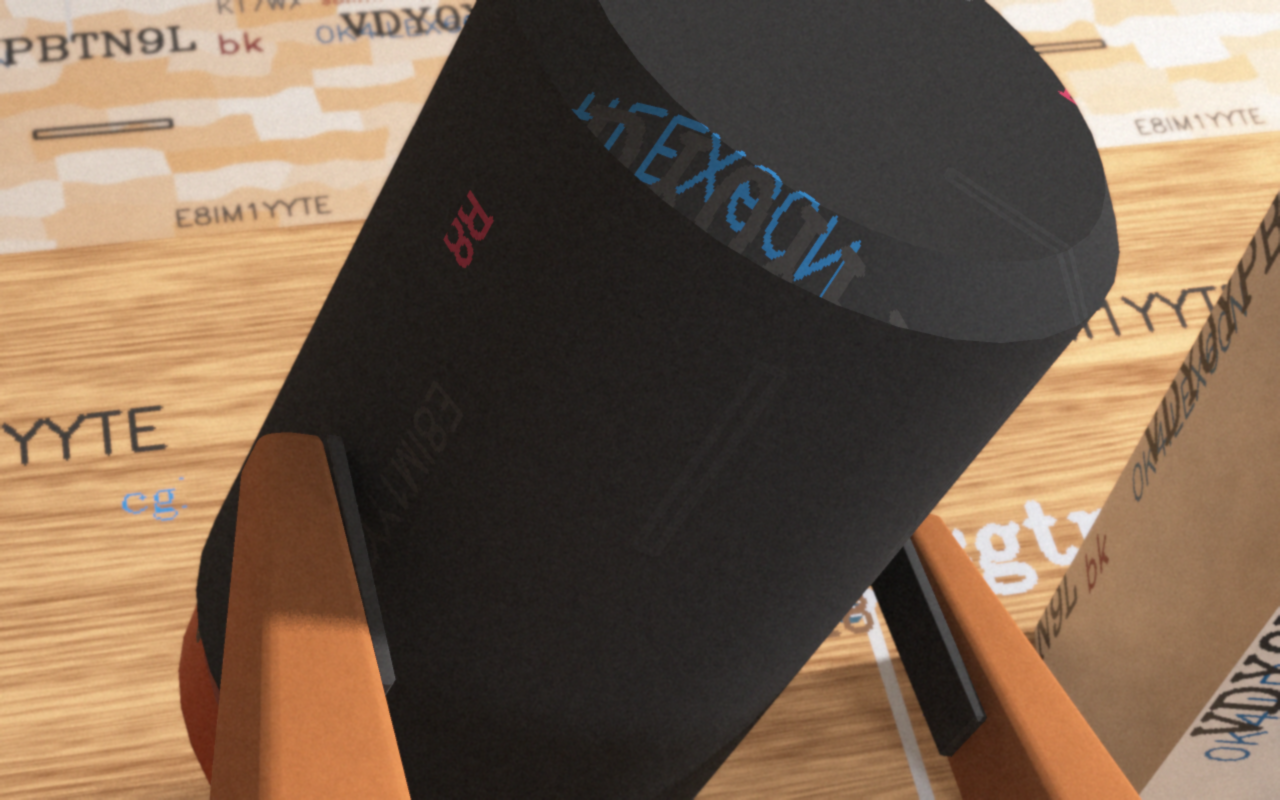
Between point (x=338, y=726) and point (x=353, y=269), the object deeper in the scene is point (x=353, y=269).
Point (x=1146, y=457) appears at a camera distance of 41.3 cm.
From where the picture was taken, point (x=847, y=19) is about 24.2 cm away.
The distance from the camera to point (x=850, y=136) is 22.3 cm.
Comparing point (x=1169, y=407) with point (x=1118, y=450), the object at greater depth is point (x=1118, y=450).
